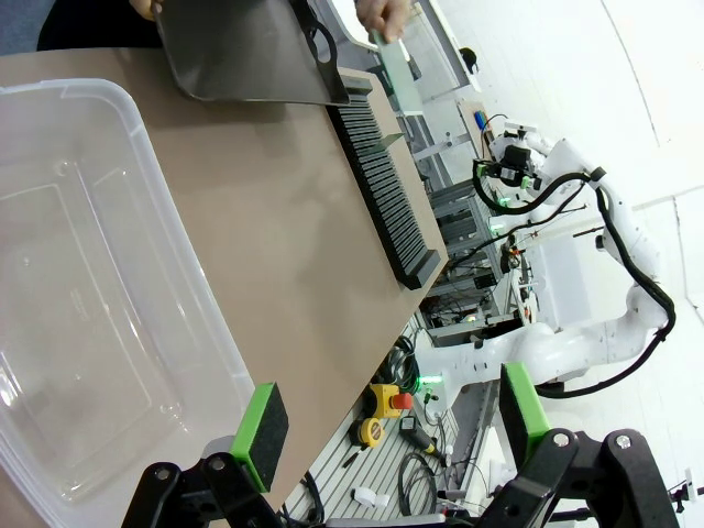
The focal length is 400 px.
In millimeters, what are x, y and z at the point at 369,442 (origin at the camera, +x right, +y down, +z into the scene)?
(36, 366, 792)

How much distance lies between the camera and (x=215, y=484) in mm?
88

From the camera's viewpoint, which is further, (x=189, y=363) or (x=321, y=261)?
(x=321, y=261)

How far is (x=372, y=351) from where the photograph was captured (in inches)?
27.72

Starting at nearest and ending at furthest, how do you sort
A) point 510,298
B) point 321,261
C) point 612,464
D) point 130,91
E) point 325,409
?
point 612,464, point 130,91, point 325,409, point 321,261, point 510,298

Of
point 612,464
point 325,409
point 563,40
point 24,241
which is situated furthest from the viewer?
point 563,40

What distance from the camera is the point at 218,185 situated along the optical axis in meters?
0.483

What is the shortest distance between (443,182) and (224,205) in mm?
3465

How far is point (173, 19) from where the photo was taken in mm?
398

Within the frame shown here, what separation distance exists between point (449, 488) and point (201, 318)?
1117mm

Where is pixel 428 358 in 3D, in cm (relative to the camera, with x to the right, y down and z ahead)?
(21.1, 24.3, 106.9)

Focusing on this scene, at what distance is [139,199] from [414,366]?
2.892ft

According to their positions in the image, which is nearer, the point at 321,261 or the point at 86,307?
the point at 86,307

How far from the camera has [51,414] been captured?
24.8cm

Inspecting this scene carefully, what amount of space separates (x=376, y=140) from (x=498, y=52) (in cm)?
338.4

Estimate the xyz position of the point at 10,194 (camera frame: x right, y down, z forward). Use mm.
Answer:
(-299, -66, 252)

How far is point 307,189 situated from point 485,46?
12.202ft

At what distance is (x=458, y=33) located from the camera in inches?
134.80

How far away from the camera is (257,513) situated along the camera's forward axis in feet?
0.265

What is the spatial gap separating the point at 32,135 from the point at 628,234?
1067 millimetres

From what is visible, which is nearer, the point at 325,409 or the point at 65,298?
the point at 65,298

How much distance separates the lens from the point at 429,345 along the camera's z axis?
46.27 inches

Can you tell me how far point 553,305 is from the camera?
2748mm
